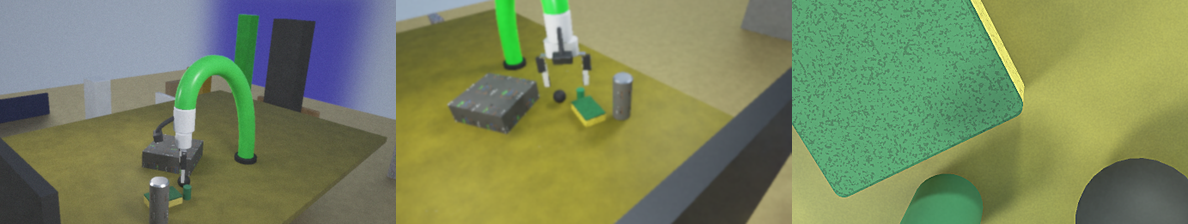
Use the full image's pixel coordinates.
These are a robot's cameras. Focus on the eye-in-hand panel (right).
how far away is the sponge at pixel (851,17) from the camera in this shot
Use m. -> 0.159 m
how far away is pixel (880,55) from the camera in this shot
Use m. -> 0.162 m
how far away is pixel (808,38) from the camera in this shot
Use m. -> 0.162 m
how far away is pixel (997,53) from the camera in this shot
Use m. -> 0.163 m
how far away is pixel (1076,10) from the camera in this shot
Use m. -> 0.182 m
